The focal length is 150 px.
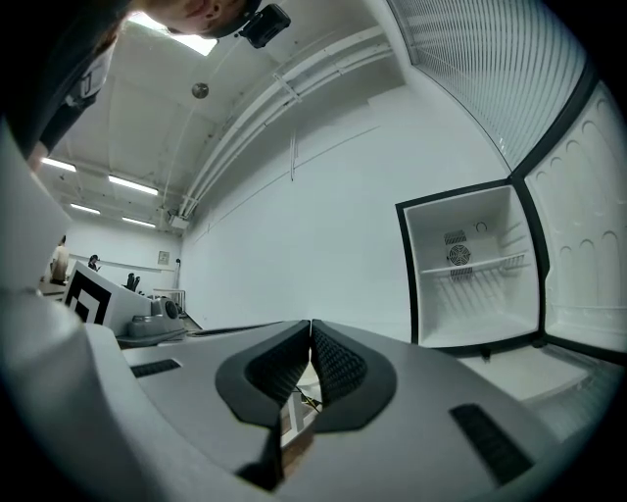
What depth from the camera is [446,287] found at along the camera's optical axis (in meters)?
0.45

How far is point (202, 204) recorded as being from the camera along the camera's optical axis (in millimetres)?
3604

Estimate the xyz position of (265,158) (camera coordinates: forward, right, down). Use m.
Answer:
(1.872, -0.691, -1.286)

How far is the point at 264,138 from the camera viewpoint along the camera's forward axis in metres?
2.07

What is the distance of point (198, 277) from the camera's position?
281.7cm

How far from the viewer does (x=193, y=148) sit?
2342 millimetres

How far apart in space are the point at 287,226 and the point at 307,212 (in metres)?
0.23

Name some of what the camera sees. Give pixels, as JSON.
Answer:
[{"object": "black fridge", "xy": [470, 278]}]

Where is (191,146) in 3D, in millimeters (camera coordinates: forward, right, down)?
(2277, -2641, -2206)

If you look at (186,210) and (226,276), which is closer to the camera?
(226,276)

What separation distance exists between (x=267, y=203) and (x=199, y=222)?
10.525 feet

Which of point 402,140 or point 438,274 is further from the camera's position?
point 402,140

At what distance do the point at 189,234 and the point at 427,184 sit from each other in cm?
578.2

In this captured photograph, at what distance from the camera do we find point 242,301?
1569 mm

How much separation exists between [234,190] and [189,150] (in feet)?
6.01

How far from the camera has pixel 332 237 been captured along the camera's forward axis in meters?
1.02

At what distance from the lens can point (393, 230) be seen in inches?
30.81
